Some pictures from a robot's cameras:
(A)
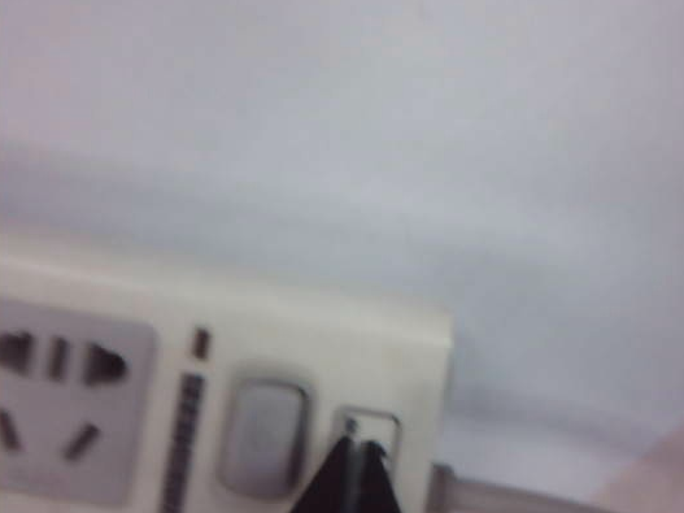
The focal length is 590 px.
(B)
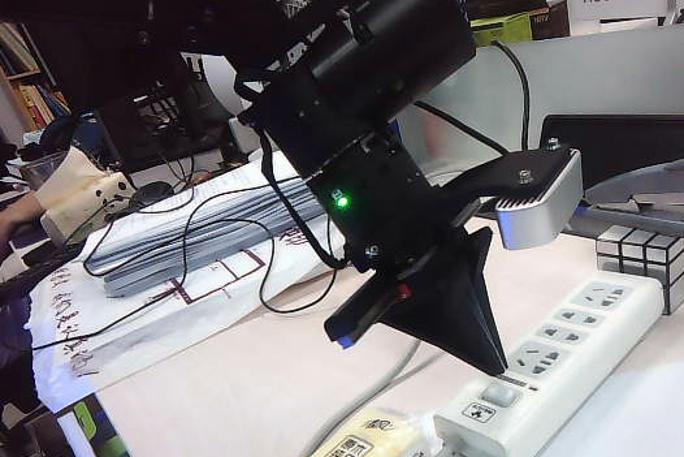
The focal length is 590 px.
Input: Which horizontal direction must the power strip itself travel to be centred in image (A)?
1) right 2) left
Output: 1) right
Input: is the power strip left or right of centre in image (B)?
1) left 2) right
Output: 2) right
